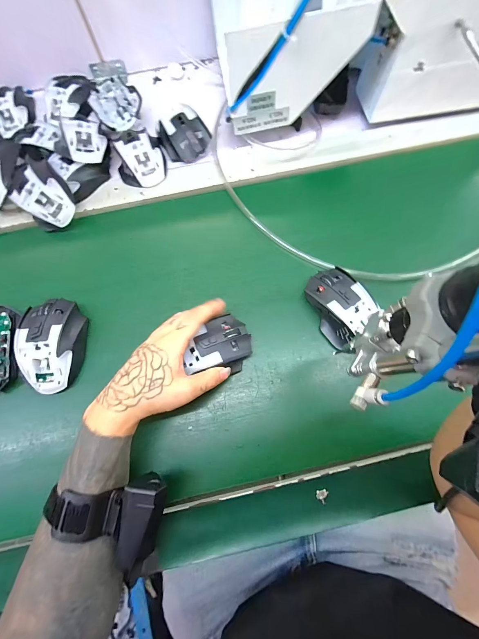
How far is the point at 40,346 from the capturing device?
0.323 meters

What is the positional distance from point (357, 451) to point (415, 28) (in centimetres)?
50.3

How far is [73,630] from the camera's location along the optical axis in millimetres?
214

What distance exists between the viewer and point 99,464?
0.242 metres

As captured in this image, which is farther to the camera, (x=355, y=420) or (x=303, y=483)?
(x=355, y=420)

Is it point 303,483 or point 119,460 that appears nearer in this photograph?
point 119,460

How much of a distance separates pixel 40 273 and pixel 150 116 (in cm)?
33.6

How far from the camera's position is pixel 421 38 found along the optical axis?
1.073 ft

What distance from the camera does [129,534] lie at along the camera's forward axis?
23.8 cm

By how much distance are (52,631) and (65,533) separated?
64 millimetres

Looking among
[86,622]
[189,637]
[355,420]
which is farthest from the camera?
[189,637]

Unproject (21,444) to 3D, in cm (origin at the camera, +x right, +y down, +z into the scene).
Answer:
(-25.7, 14.7, 32.4)

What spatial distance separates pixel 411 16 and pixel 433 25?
0.027 m

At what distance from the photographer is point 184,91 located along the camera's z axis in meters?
0.497

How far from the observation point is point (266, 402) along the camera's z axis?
0.332 meters

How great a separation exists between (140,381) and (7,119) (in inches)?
20.74

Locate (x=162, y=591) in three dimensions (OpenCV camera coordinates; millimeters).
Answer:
(-119, 417, 422)

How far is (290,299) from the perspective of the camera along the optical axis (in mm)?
367

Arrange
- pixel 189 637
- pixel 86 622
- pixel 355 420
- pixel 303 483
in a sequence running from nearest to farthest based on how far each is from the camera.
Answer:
pixel 86 622 < pixel 303 483 < pixel 355 420 < pixel 189 637

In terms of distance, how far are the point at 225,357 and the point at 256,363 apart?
0.047 metres

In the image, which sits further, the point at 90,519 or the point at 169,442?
the point at 169,442

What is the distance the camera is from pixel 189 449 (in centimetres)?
31.6

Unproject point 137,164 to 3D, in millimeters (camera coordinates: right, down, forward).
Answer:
(-154, -234, 416)
